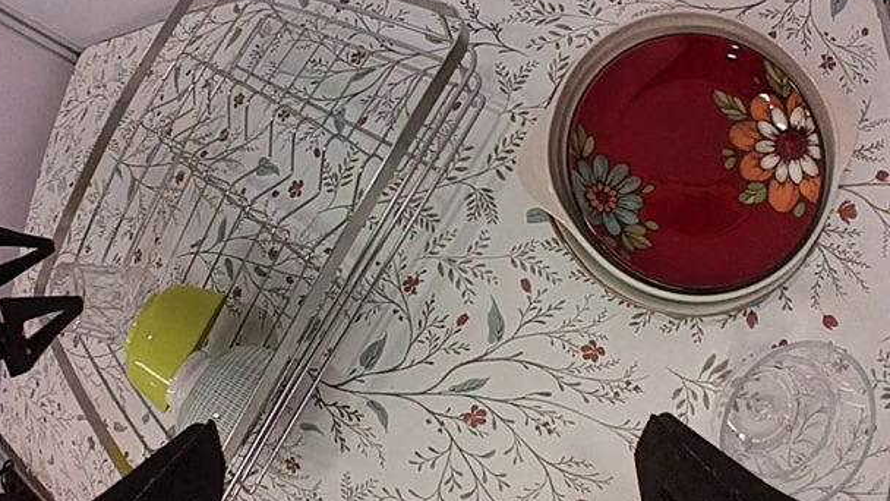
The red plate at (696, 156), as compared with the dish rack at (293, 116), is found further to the right in the image.
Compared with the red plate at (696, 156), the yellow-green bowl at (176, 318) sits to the left in the photo.
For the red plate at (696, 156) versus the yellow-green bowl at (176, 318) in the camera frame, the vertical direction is up.
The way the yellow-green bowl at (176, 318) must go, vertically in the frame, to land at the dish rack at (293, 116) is up.
